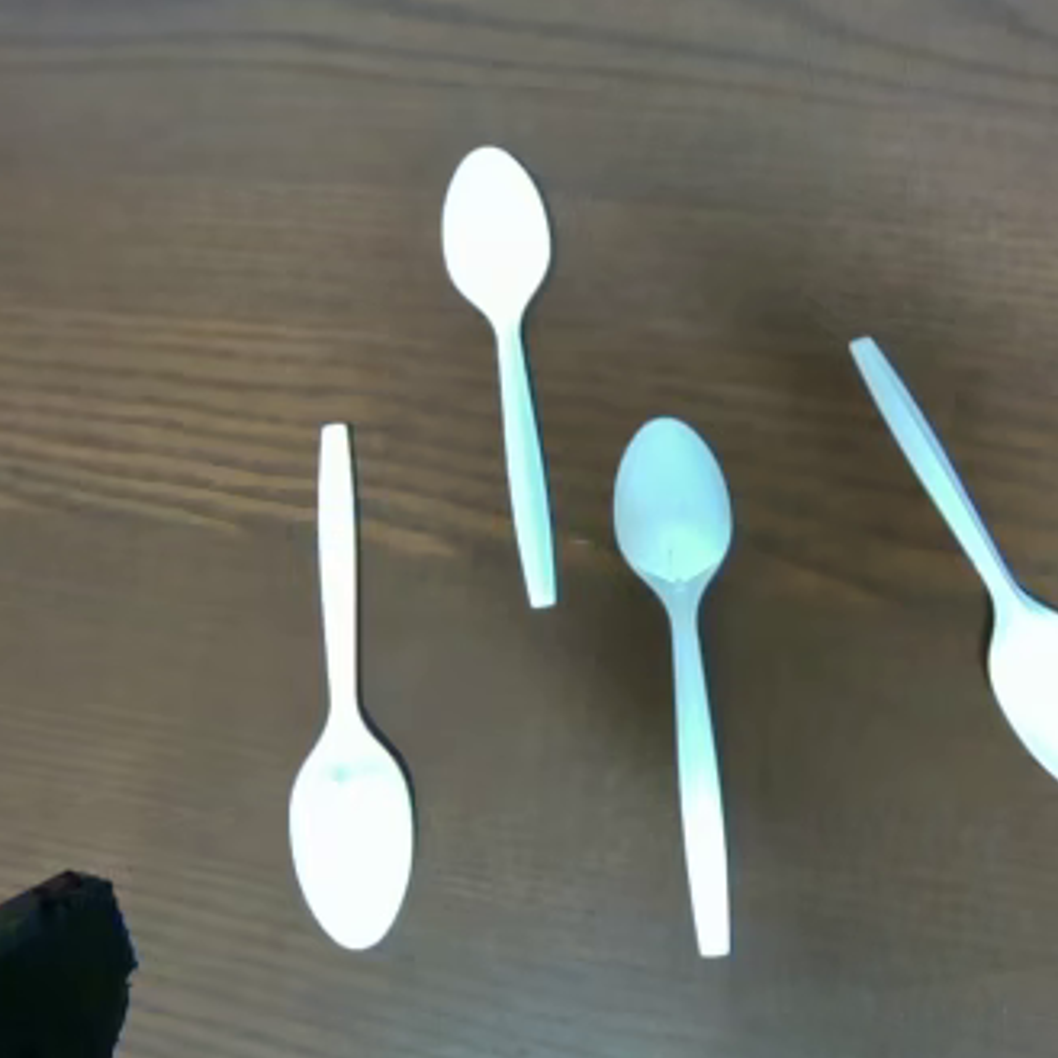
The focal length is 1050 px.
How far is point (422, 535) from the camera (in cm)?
34.6
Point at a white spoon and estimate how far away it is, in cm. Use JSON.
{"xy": [348, 805], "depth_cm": 31.7}
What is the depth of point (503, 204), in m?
0.370
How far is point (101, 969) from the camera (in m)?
0.093
